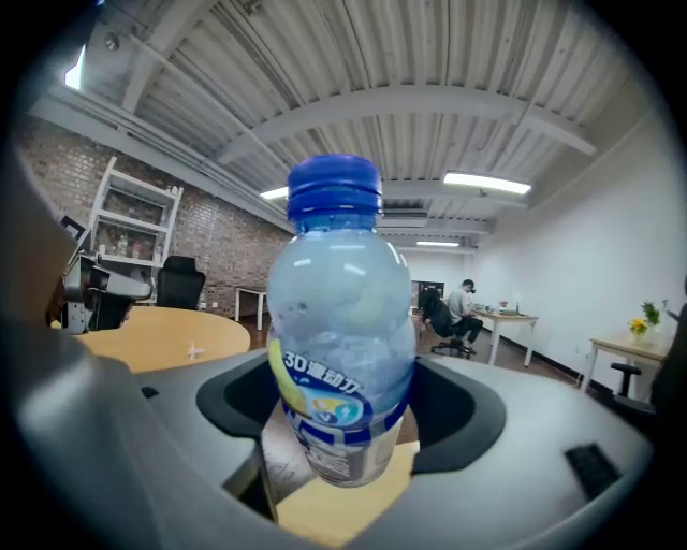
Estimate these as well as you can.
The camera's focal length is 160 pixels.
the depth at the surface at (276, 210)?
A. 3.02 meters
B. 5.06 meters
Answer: A
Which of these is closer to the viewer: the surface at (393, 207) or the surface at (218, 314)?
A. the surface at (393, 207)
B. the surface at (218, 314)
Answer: B
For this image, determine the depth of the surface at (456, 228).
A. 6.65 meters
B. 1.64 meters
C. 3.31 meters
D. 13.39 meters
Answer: C
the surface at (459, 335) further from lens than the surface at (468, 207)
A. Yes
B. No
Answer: B
